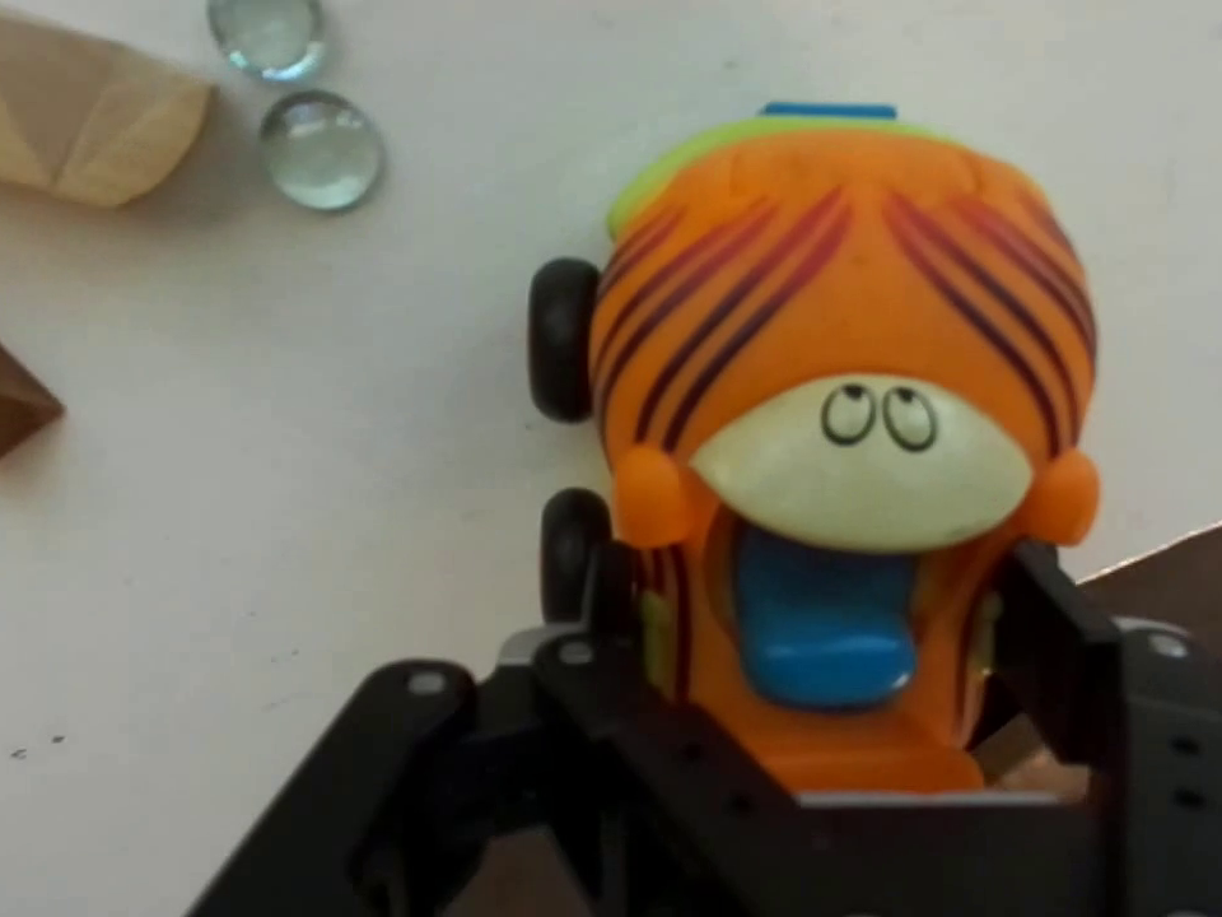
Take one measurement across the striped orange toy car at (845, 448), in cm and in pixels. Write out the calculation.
Real span ≈ 6.9 cm
Edges: (605, 453), (1076, 445)
Apparent span = sqrt((1076 - 605)^2 + (453 - 445)^2) = 471 px
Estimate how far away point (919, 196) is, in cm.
13.0
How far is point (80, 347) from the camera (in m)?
0.18
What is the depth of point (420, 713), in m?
0.11
